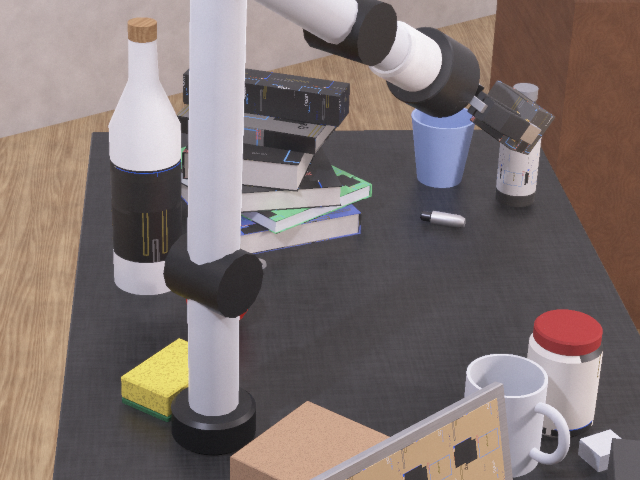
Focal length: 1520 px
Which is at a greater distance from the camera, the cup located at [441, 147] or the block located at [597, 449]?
the cup
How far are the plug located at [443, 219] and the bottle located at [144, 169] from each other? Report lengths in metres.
about 0.41 meters
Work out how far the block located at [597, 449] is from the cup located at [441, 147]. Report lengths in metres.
about 0.59 meters
